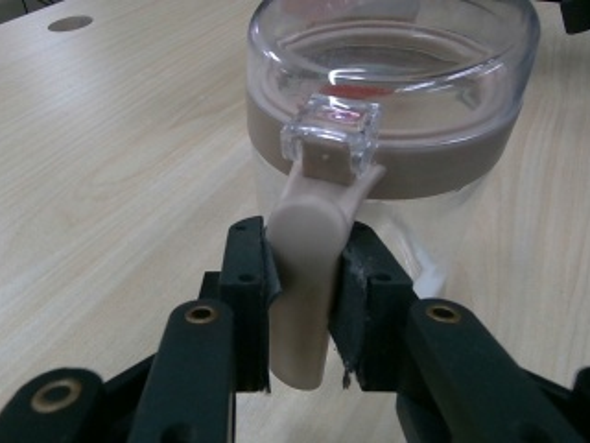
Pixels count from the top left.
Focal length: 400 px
[INFO] the surface at x=32, y=167 vs the surface at x=393, y=329 closest: the surface at x=393, y=329
[INFO] direct distance the surface at x=32, y=167–the surface at x=393, y=329: 0.245 m
[INFO] far object the surface at x=585, y=56 vs the surface at x=281, y=344: the surface at x=585, y=56
